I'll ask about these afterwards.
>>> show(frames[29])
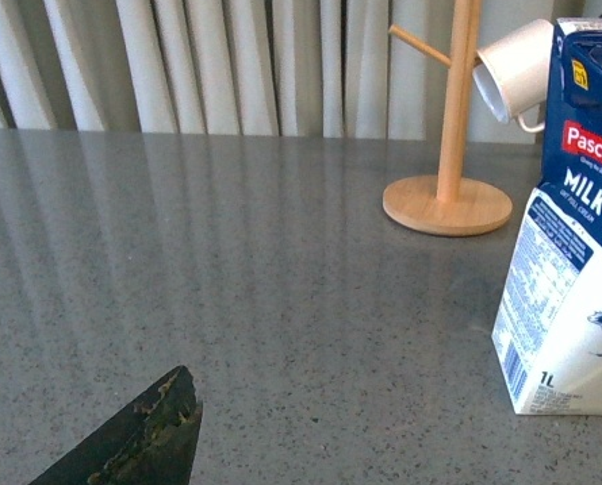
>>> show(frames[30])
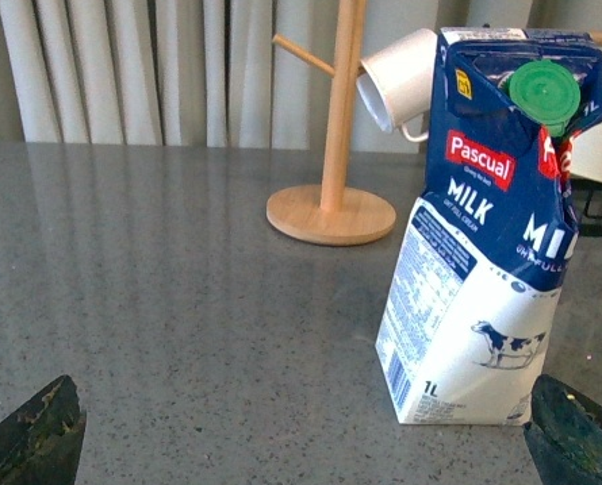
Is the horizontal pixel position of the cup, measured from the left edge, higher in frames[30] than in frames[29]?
No.
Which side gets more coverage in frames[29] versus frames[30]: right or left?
Left.
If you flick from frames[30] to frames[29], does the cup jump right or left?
Right.
